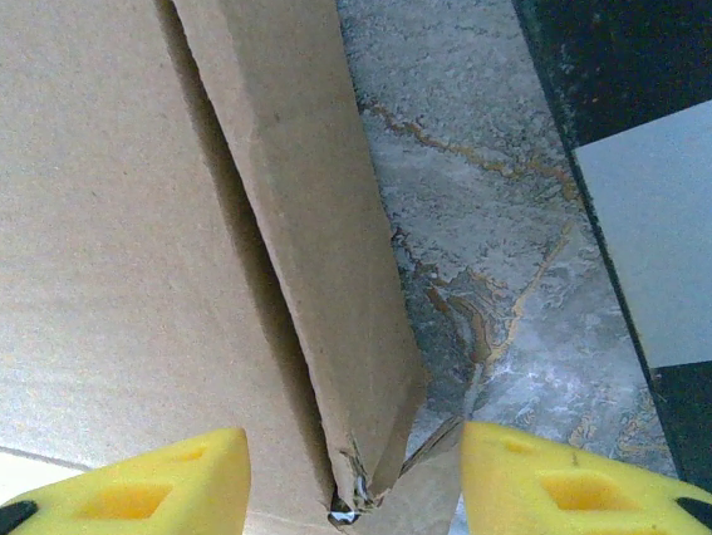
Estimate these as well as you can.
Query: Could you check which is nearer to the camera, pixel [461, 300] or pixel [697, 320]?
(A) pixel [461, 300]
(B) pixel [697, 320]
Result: B
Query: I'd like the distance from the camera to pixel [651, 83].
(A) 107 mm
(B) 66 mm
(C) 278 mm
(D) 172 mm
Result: B
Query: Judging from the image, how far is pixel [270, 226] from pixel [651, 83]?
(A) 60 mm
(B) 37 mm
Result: A
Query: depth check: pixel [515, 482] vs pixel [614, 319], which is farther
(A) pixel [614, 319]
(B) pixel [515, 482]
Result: A
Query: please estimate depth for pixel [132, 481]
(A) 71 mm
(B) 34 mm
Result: A
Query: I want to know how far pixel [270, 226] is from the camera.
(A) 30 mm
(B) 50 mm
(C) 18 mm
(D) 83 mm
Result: D
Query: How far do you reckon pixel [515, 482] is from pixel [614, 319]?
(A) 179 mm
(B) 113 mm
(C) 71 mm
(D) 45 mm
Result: C
